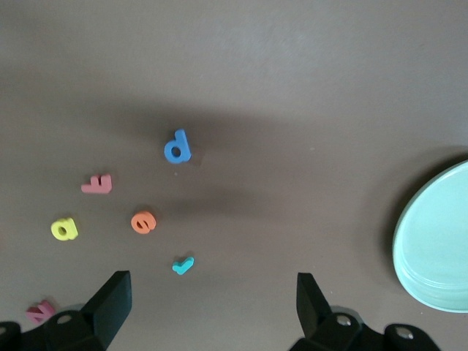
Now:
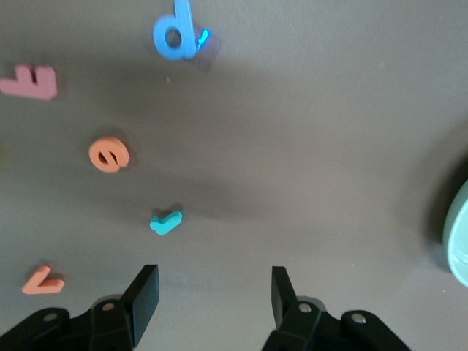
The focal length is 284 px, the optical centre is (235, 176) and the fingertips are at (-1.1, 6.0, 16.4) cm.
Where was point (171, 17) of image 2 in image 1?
[173, 141]
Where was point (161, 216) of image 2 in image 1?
[179, 261]
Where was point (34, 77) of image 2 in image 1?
[100, 182]
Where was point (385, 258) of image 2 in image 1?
[358, 284]
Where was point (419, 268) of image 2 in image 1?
[390, 291]
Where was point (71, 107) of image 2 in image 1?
[120, 196]
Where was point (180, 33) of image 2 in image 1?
[179, 148]
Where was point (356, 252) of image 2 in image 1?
[331, 281]
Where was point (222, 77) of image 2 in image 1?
[208, 169]
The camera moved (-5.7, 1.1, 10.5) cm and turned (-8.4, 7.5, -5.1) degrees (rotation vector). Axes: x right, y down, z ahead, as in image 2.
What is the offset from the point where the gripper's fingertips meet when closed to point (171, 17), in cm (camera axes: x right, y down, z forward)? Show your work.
Match in image 1: (173, 141)
Lens distortion: small
With the camera's turn undone = (173, 141) rotated by (8.4, -7.5, 5.1) degrees = (136, 88)
Parallax in y = 88 - 17 = 71 px
Pixels from centre = 88 - 176 = -88 px
Depth = (focal length · move down - pixels from centre · move ahead) / parallax = (284 · 1.1 - (-88) · 10.5) / 71 = (312.4 - (-924)) / 71 = 1236.4 / 71 = 17.4 cm
Right of the camera = (x - centre x) · depth / focal length = (171 - 235) · 17.4 / 284 = -3.9 cm
Down from the camera = (y - centre y) · depth / focal length = (17 - 176) · 17.4 / 284 = -9.7 cm
From the fingertips = (right, down, depth) - fingertips = (-3.9, -9.7, 17.4) - (-1.1, 6.0, 16.4) = (-2.8, -15.7, 1.0) cm
Between the fingers? no
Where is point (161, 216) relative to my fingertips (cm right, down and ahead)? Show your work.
Match in image 1: (179, 261)
Lens distortion: small
With the camera's turn undone = (179, 261) rotated by (8.4, -7.5, 5.1) degrees = (136, 213)
Parallax in x = 136 - 161 = -25 px
Pixels from centre = 136 - 235 = -99 px
Depth = (focal length · move right - pixels from centre · move ahead) / parallax = (284 · (-5.7) - (-99) · 10.5) / (-25) = (-1618.8 - (-1039.5)) / (-25) = -579.3 / (-25) = 23.2 cm
Right of the camera = (x - centre x) · depth / focal length = (161 - 235) · 23.2 / 284 = -6.0 cm
Down from the camera = (y - centre y) · depth / focal length = (216 - 176) · 23.2 / 284 = 3.3 cm
From the fingertips = (right, down, depth) - fingertips = (-6.0, 3.3, 23.2) - (-1.1, 6.0, 16.4) = (-4.9, -2.7, 6.8) cm
Between the fingers? no
